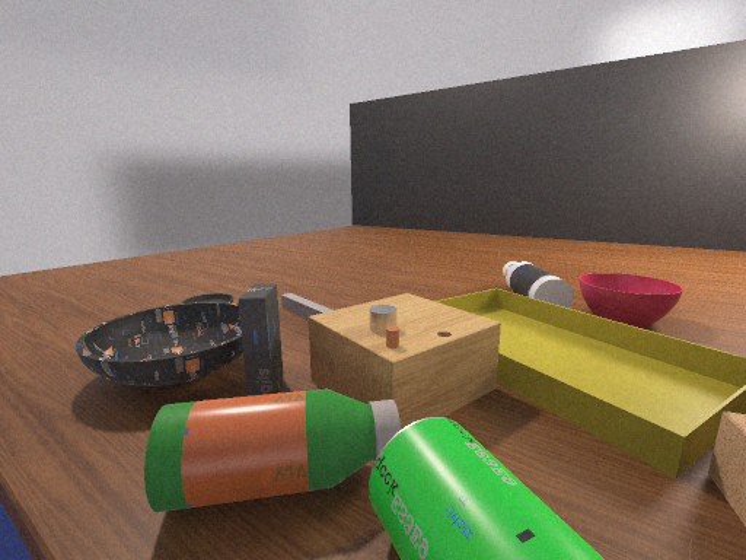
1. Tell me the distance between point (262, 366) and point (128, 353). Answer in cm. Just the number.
15.3
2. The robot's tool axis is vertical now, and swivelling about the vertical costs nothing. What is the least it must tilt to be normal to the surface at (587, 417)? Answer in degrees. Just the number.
90
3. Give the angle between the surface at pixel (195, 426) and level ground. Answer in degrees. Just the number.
27
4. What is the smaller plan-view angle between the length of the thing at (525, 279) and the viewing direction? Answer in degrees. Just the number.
1
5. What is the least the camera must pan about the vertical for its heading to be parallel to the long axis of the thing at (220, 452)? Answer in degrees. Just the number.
80
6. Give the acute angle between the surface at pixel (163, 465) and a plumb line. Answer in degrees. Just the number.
26
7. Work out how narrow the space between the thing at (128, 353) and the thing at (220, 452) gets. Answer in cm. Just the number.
6.6
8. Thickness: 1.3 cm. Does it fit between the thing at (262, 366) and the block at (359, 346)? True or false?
true
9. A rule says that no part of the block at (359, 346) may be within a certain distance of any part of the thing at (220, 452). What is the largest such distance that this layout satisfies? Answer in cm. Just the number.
0.4
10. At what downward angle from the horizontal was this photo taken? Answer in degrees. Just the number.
14
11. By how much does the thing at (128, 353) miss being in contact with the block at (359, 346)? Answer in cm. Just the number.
5.1
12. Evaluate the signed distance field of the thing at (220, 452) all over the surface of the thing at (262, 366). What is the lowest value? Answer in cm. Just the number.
5.2
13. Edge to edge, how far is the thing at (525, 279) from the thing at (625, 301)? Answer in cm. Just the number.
0.9
